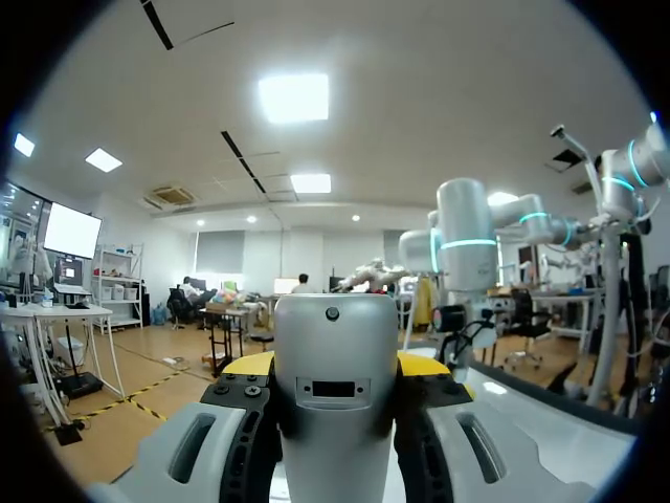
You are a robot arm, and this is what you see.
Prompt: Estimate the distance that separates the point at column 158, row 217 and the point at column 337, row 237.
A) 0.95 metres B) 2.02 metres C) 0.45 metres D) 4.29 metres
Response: D)

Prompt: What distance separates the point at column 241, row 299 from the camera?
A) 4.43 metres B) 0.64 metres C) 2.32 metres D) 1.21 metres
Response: C)

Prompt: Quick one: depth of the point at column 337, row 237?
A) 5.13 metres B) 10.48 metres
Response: A)

